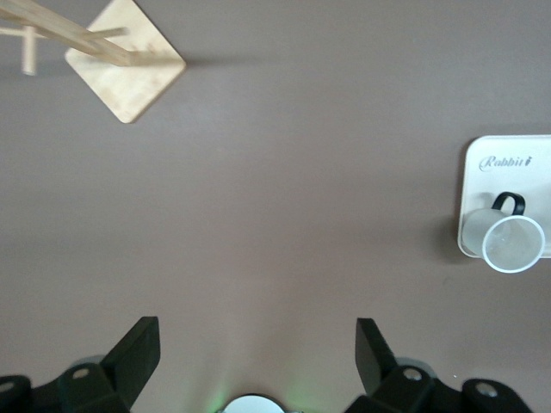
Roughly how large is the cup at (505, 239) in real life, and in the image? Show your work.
Actual size ≈ 11.8 cm
Endpoints: (485, 208), (525, 270)
Size in the image = √((525 - 485)² + (270 - 208)²) = 74 px
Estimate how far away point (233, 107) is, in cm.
59.8
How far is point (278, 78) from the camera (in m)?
0.583
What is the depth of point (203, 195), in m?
0.635
